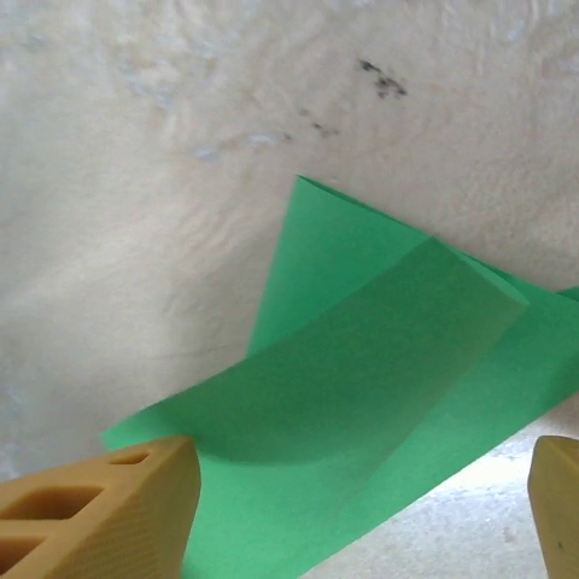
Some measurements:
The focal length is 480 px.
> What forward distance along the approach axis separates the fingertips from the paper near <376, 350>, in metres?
0.02m
